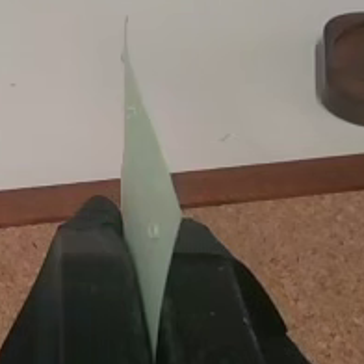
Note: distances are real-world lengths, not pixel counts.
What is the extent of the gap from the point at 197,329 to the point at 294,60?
12.33 inches

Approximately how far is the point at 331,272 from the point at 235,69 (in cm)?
15.2

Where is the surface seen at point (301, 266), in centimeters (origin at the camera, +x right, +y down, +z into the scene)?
(3.5, 2.5, 23.0)

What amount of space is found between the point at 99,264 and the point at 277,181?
19.3 cm

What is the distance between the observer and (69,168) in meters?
0.280

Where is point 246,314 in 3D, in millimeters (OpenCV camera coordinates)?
(6, 13, 71)

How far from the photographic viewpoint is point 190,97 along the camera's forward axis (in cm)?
33.2

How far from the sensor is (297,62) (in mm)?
366

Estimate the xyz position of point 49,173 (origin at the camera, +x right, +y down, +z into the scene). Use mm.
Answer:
(-51, -3, 277)

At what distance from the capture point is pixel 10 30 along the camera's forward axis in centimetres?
38.4

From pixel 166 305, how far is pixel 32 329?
13mm

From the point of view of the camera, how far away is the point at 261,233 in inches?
9.52

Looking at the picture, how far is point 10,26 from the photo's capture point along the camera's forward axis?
0.389m

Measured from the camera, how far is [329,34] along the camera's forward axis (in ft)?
1.180

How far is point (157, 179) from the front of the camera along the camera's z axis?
0.286 ft

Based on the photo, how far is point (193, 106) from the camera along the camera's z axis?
0.326 m
